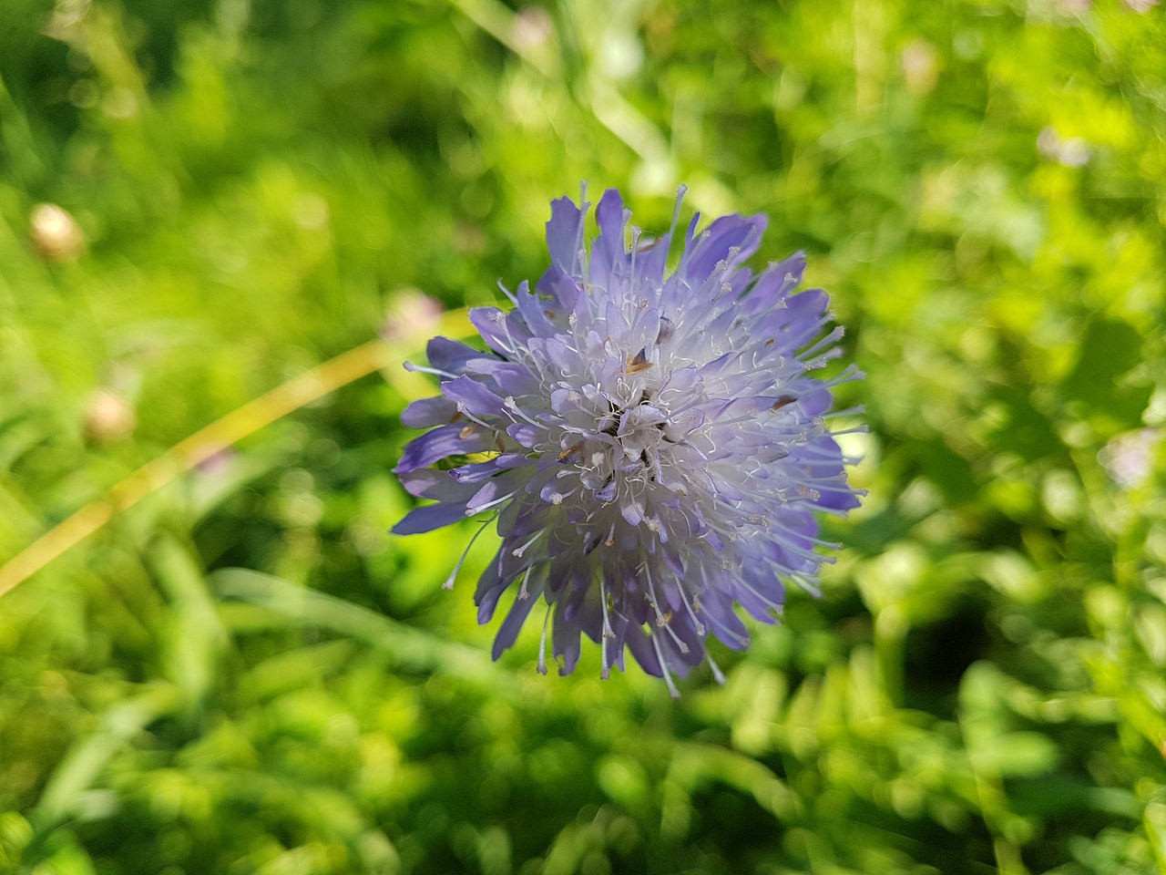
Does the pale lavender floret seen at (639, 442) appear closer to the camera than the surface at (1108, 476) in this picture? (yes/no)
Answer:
Yes
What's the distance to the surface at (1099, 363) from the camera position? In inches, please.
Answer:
Depth: 3.5 inches.
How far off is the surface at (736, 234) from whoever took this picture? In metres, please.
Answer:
Approximately 0.074 metres.
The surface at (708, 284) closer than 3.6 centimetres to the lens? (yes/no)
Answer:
No
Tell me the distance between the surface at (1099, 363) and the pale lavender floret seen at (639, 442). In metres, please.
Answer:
It's about 0.045 metres.
